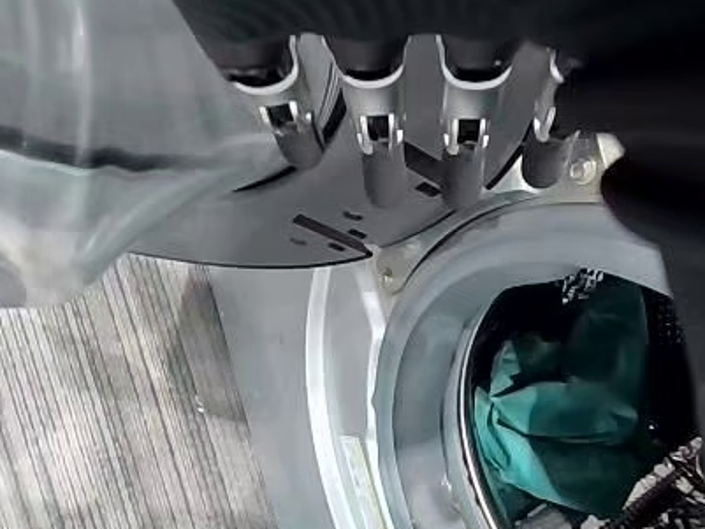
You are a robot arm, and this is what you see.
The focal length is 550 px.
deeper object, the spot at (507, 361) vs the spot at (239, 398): spot at (239, 398)
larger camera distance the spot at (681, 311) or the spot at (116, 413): spot at (116, 413)
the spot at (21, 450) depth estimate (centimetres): 54
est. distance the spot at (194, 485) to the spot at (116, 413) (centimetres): 11
